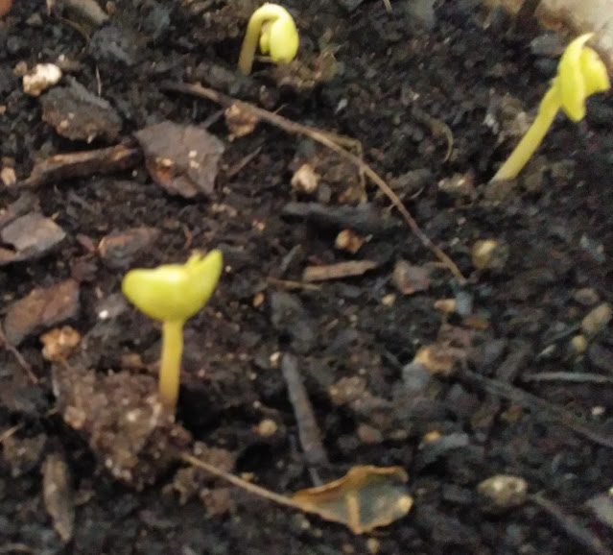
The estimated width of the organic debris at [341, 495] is 0.5 inches.
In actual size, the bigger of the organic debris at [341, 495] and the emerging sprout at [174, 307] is the organic debris.
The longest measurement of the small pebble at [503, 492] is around 0.4 inches.
